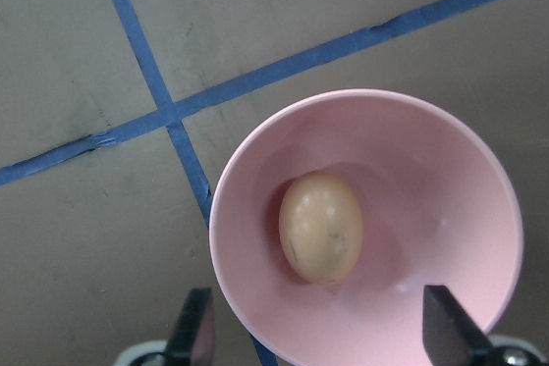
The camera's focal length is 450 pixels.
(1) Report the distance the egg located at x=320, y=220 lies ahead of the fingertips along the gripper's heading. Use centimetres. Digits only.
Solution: 6.1
